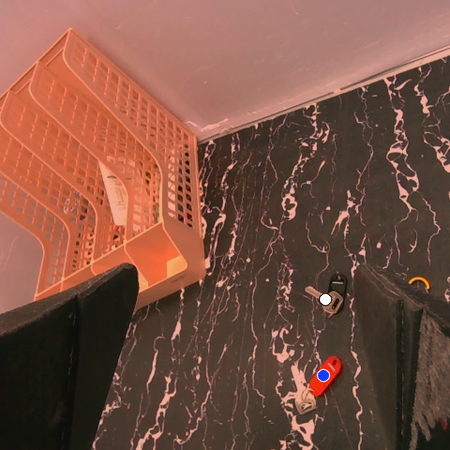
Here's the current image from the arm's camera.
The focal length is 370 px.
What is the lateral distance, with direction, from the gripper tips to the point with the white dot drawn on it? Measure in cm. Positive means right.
+8.2
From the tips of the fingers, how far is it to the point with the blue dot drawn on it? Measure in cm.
29.7
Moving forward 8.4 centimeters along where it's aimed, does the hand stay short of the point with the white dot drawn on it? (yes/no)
Yes
